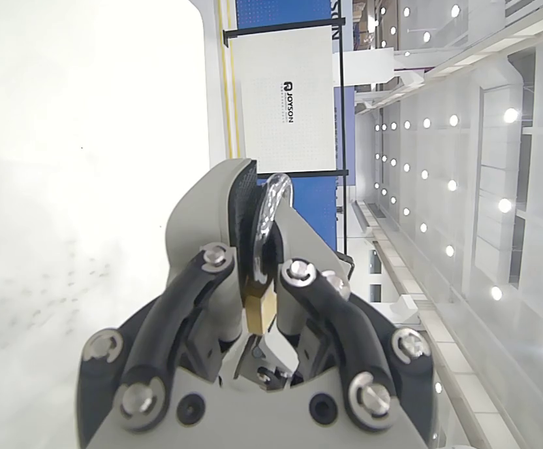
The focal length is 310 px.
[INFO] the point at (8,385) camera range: 0.238m
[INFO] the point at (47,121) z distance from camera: 0.257m
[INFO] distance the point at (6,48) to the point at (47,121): 0.064m
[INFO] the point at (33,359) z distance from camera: 0.261m
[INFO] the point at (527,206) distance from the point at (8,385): 5.621m
